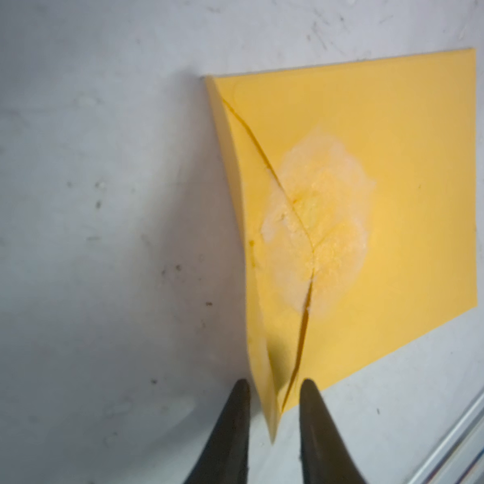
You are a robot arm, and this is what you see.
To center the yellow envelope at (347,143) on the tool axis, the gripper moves 2 cm to the right and 7 cm up.
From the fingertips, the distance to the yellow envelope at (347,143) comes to 8 cm.
